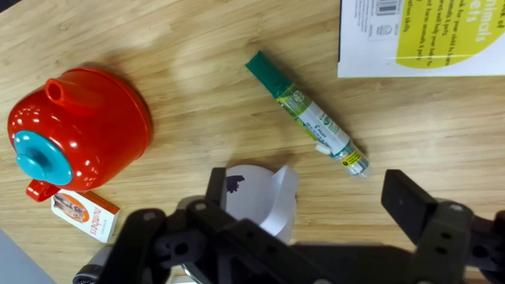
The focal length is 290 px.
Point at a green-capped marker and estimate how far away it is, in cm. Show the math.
Position in the image: (335, 145)
Edge pixels: (249, 61), (367, 176)
Apparent size = √((367 − 249)² + (176 − 61)²) = 165 px
Physical size ≈ 13.7 cm
Depth = focal length × physical size / apparent size = 290 × 13.7 / 165 = 24.1 cm
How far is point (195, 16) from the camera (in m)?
0.231
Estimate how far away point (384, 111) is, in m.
0.230
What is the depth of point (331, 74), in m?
0.225
